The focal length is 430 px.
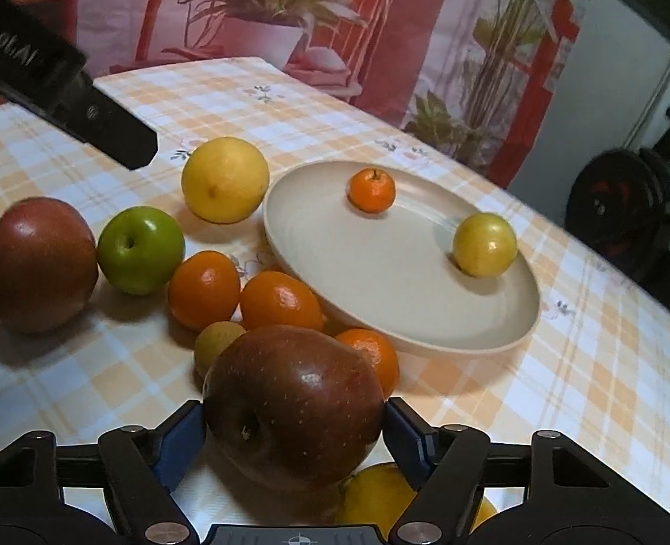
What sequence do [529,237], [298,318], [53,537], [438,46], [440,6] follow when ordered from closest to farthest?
[53,537] → [298,318] → [529,237] → [440,6] → [438,46]

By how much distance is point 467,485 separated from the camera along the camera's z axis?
0.230ft

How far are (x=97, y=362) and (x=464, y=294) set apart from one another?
0.229m

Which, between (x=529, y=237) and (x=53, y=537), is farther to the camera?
(x=529, y=237)

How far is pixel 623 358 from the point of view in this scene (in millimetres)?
294

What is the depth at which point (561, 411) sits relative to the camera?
230 mm

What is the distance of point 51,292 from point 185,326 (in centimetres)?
6.8

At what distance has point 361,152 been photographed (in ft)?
1.405

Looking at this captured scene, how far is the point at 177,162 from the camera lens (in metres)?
0.324

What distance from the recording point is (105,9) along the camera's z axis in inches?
20.62

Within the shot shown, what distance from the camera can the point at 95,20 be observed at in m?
0.528

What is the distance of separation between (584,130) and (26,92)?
1.655m

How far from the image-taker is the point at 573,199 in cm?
135.1

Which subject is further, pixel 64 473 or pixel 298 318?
pixel 298 318

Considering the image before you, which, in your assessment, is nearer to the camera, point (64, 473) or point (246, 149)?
point (64, 473)

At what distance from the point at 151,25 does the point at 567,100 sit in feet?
4.342

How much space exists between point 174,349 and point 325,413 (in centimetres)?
10.9

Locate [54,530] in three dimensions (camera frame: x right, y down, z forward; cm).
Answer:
(-4.2, 3.8, 4.5)

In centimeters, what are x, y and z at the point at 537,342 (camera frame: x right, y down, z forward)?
(14.3, 4.6, 27.4)

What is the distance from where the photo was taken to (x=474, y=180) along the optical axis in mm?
471

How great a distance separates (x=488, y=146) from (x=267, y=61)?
56.3 cm

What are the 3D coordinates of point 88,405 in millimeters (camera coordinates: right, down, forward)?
(-106, 56, 157)

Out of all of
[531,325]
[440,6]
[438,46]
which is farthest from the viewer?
[438,46]
